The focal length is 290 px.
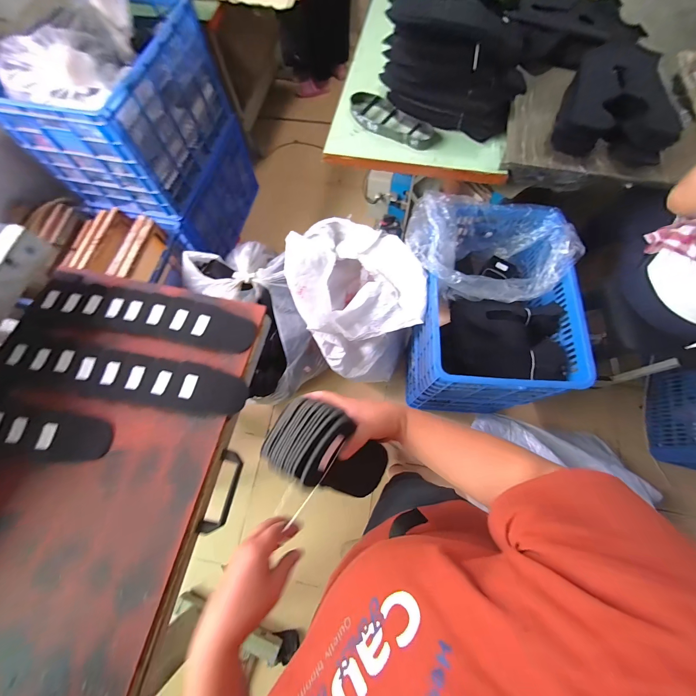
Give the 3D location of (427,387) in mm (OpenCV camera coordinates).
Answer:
(255, 125, 940)

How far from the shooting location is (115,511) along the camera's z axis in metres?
0.493

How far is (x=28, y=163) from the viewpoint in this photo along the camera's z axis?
1270 millimetres

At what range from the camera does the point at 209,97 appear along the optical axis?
4.024 ft

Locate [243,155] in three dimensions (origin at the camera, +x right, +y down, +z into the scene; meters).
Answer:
(-0.546, -1.002, 1.536)

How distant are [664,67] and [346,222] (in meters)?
1.029

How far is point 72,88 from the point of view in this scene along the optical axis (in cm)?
86.9

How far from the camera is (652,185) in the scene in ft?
2.470

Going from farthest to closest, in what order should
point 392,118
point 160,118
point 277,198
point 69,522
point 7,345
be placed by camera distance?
point 277,198 → point 160,118 → point 392,118 → point 7,345 → point 69,522

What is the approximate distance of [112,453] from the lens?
0.534m

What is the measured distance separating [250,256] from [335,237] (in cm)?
37.5

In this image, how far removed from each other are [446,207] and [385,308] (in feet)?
1.210

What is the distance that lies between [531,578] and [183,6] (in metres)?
1.704

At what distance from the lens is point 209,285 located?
3.745 ft

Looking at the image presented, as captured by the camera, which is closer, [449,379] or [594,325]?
[449,379]

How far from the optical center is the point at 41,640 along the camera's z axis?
17.31 inches

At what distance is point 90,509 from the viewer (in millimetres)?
490

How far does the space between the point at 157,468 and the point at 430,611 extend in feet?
1.638

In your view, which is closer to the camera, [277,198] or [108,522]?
[108,522]

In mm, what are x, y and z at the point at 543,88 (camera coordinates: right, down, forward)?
(546, -727, 824)

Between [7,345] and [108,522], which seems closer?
[108,522]

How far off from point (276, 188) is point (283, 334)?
1209 mm

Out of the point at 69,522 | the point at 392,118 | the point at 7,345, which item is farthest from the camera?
the point at 392,118
